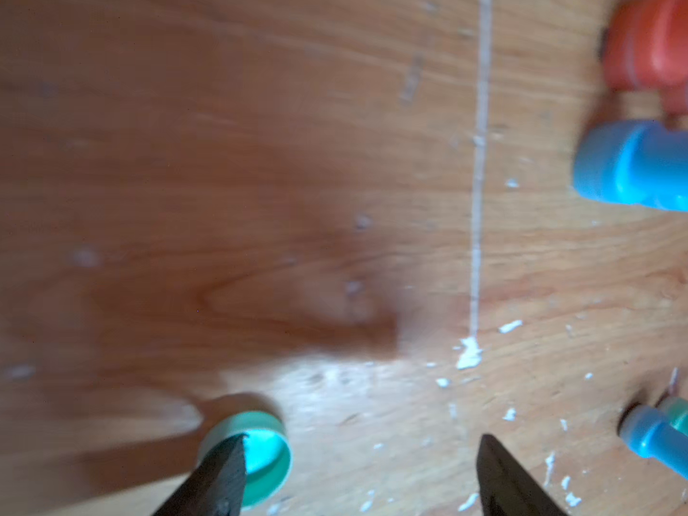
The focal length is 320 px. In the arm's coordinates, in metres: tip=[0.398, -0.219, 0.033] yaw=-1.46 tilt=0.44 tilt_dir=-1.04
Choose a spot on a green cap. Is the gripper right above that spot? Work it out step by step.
Green cap: at (269, 463)
Going straight down, the gripper lands at: (338, 417)
Offset right in the image ≈ -0.024 m
Offset up in the image ≈ -0.007 m
Image right, in the arm's axes = (cos(yaw), sin(yaw)) = (cos(-1.46), sin(-1.46)) = (0.111, -0.994)
Image up, in the arm's axes = (-sin(yaw), cos(yaw)) = (0.994, 0.111)
Move = offset right × image right + offset up × image up = -0.024 × (0.111, -0.994) + (-0.007) × (0.994, 0.111) = (-0.010, 0.023) m
Target = tip + move = (0.398, -0.219) + (-0.010, 0.023) = (0.388, -0.196) m
Distance to move = √((-0.010)² + 0.023²) = 0.025 m
Lined up (within 0.02 m)? 0.025 ≥ 0.02, so no
